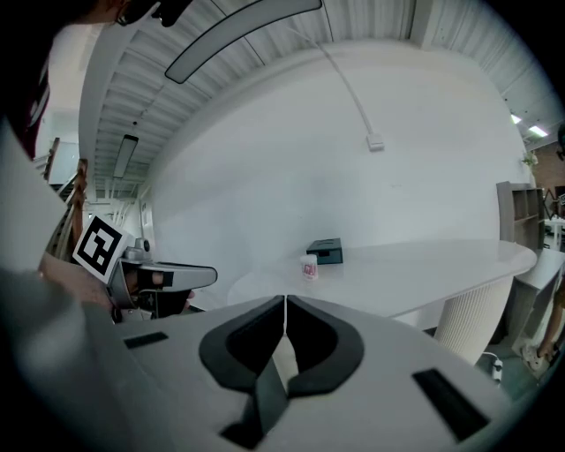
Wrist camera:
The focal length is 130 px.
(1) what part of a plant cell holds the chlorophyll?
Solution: the chloroplasts
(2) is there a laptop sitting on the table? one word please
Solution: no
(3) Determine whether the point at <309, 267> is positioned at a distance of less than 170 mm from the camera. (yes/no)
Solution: no
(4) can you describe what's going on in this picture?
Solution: it's a wide fisheye view of a white room with a ribbed ceiling, with a gripper's dark jaws in the foreground. ahead is a pale table with a rounded end holding a couple of small items. on the left there's another device with a black and white square marker on it.
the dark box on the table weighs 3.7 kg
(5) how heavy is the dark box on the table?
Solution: the dark box weighs 3.7 kg.
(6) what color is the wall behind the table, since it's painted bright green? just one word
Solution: white
